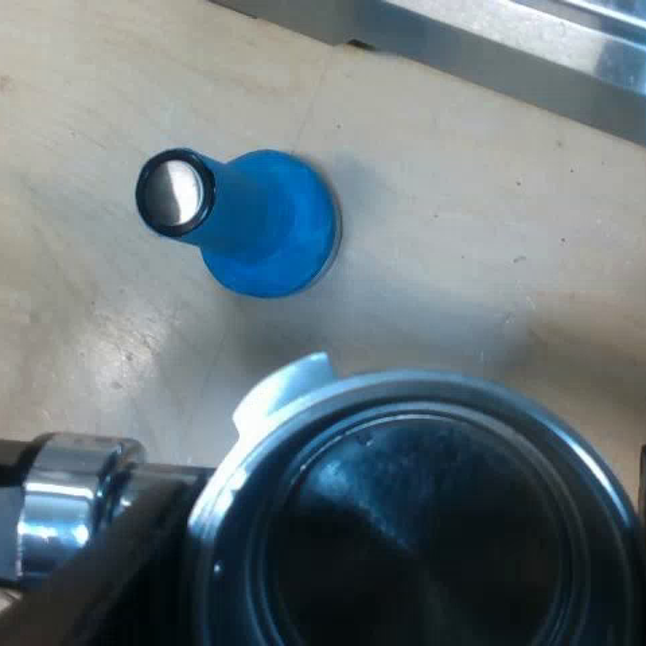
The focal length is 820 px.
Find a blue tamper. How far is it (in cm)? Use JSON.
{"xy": [256, 222], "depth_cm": 25.2}
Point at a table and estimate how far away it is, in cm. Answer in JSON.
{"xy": [505, 256], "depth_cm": 27.3}
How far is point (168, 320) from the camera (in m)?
0.304
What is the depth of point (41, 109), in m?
0.319
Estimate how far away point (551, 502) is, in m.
0.120
